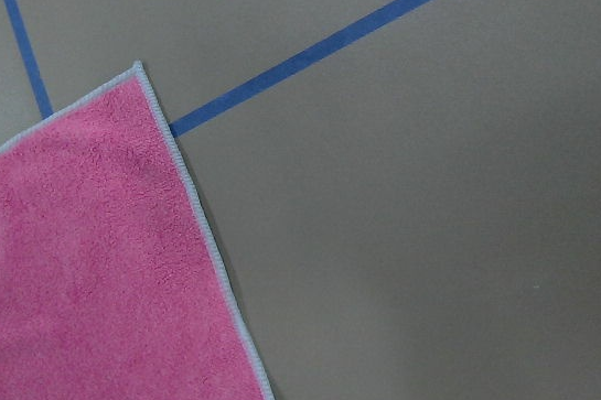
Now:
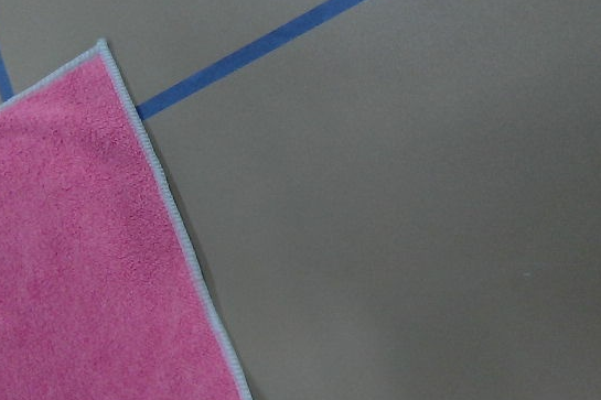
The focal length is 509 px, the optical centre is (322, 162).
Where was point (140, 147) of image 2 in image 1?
[172, 163]
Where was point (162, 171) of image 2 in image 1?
[193, 186]
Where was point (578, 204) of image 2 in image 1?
[586, 221]
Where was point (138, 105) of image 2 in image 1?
[171, 123]
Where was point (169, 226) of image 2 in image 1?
[199, 238]
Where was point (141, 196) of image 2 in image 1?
[174, 211]
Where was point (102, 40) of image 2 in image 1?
[137, 62]
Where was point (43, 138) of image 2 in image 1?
[83, 153]
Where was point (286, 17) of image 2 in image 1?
[308, 41]
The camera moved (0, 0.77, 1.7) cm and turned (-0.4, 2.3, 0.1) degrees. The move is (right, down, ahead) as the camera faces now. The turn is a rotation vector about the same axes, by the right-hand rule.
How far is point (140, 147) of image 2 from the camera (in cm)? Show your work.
In image 1: (172, 163)
Lens distortion: small
With the camera's turn undone = (172, 163) rotated by (0.4, -2.3, -0.1) degrees = (150, 160)
Parallax in y = 160 - 147 = 13 px
Pixels from centre = 160 - 162 = -2 px
Depth = (focal length * move down - pixels from centre * move ahead) / parallax = (509 * 0.77 - (-2) * 1.7) / 13 = (391.93 - (-3.4)) / 13 = 395.33 / 13 = 30.4 cm
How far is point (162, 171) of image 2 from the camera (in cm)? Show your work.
In image 1: (193, 186)
Lens distortion: small
With the camera's turn undone = (193, 186) rotated by (0.4, -2.3, -0.1) degrees = (171, 183)
Parallax in y = 183 - 171 = 12 px
Pixels from centre = 183 - 162 = 21 px
Depth = (focal length * move down - pixels from centre * move ahead) / parallax = (509 * 0.77 - 21 * 1.7) / 12 = (391.93 - 35.7) / 12 = 356.23 / 12 = 29.7 cm
